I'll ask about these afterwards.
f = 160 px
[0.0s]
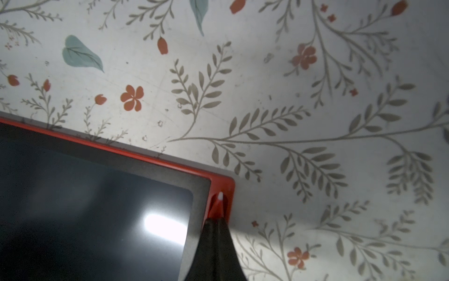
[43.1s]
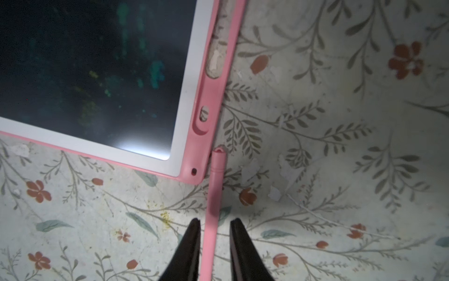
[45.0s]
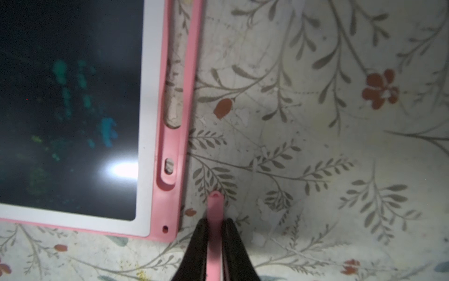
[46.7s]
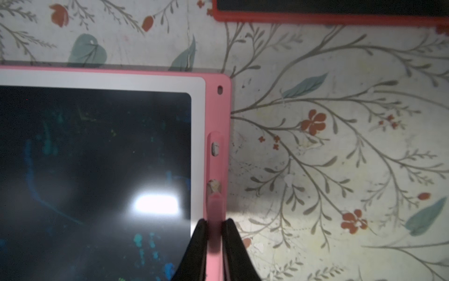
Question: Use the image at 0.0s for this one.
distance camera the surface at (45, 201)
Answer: 0.109 meters

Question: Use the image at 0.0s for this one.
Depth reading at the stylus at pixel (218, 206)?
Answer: 0.093 meters

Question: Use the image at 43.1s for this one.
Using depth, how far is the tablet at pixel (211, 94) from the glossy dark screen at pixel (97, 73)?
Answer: 0.067 meters

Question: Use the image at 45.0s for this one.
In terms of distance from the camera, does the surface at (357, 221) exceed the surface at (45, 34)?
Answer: Yes

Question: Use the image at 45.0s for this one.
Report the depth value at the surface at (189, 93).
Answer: 0.076 meters

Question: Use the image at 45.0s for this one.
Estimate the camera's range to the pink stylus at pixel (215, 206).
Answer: 0.091 meters

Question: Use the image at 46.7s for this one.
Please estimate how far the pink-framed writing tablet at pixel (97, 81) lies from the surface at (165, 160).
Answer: 0.059 meters

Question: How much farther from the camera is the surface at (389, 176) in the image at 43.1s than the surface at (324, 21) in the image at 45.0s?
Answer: 0.029 meters

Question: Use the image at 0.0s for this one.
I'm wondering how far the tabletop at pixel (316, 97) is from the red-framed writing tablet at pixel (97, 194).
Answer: 0.148 meters

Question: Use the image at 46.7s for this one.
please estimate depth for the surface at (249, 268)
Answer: 0.063 meters

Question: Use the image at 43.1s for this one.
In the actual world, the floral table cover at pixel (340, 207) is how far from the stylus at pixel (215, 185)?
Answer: 0.088 meters

